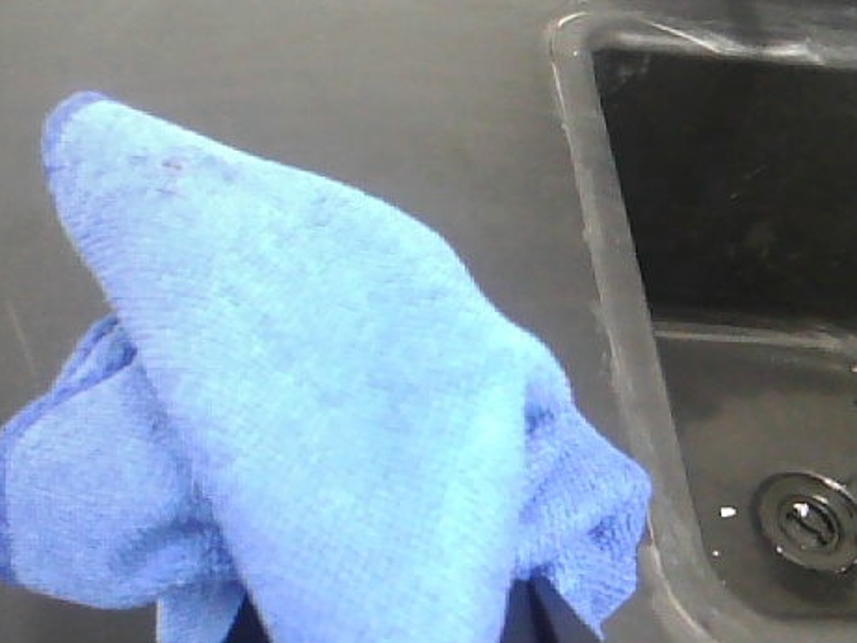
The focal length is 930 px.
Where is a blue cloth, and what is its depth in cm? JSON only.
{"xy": [307, 469], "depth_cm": 10.8}
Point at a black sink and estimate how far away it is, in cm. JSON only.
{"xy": [809, 357], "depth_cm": 84.4}
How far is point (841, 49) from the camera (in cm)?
63.7
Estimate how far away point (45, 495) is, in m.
0.124
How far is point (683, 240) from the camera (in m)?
0.751
